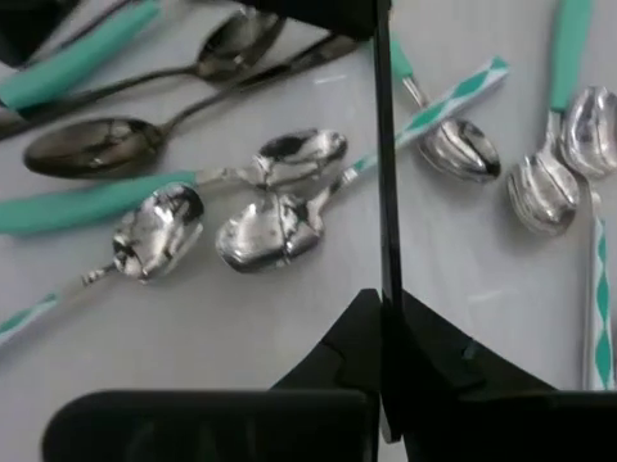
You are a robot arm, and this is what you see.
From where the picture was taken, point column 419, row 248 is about 0.213 m away.
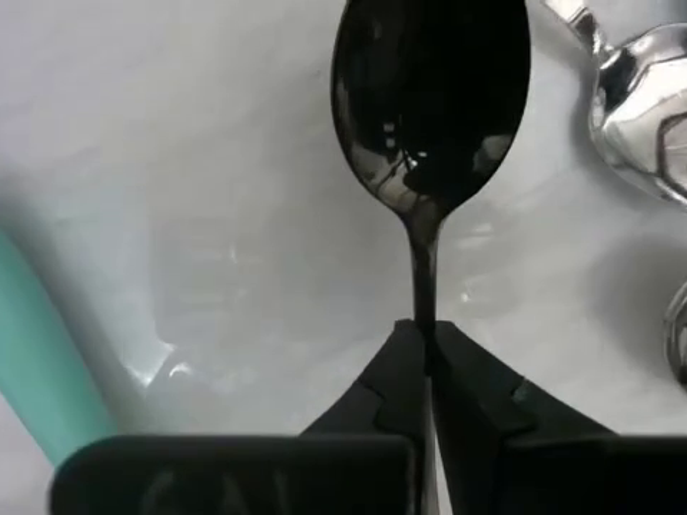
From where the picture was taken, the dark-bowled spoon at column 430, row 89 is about 0.096 m away.
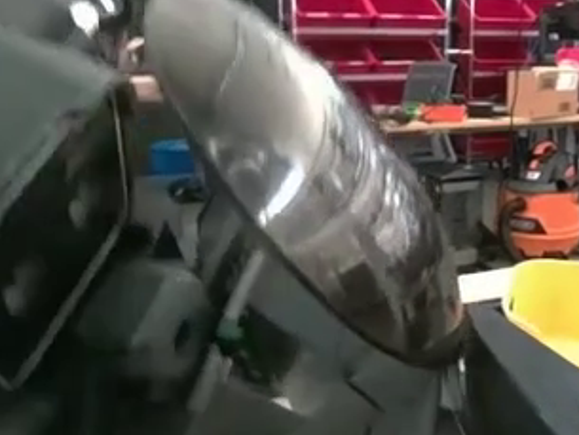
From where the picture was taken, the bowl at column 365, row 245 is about 0.080 m away.
